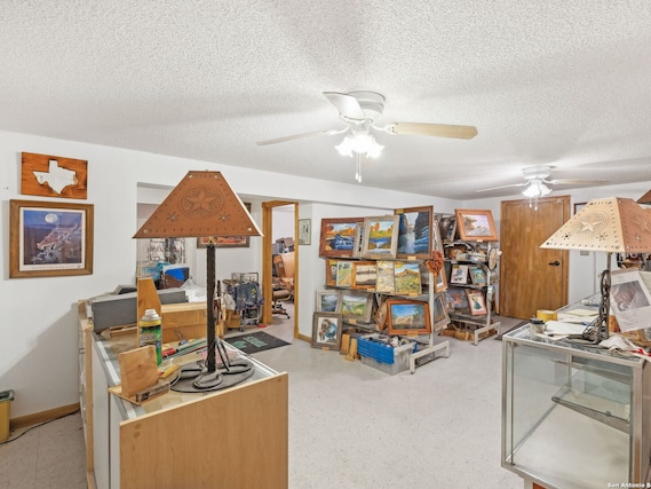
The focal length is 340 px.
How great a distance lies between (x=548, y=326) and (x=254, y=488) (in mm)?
1429

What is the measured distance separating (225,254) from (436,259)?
3839 mm

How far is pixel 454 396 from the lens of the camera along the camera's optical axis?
9.81 ft

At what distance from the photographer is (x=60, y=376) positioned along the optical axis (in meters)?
2.86

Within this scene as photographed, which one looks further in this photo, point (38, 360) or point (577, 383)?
point (38, 360)

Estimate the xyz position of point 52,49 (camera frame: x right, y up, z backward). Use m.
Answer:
(-1.17, 0.83, -1.49)

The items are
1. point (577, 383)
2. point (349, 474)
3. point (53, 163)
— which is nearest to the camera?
point (577, 383)

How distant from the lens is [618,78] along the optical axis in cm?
161

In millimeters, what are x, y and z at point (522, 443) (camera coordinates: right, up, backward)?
(870, -877, -1445)

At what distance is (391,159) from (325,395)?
2341mm

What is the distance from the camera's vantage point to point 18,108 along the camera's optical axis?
7.06 ft

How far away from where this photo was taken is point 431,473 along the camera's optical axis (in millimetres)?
2022

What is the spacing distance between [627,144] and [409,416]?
290 cm

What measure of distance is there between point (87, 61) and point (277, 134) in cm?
124

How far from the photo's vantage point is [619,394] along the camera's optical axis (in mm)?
1338

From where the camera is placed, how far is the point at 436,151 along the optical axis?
10.0 ft

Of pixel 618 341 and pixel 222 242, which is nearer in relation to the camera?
pixel 618 341

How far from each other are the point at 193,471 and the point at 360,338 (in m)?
2.92

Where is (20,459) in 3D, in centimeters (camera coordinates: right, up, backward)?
(-198, -140, -228)

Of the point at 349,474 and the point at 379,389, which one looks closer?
the point at 349,474

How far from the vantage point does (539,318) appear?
1.66 m

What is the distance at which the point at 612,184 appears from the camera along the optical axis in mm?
4664

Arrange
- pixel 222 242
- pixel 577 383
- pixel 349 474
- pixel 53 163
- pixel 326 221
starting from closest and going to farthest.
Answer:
pixel 577 383 → pixel 349 474 → pixel 53 163 → pixel 326 221 → pixel 222 242
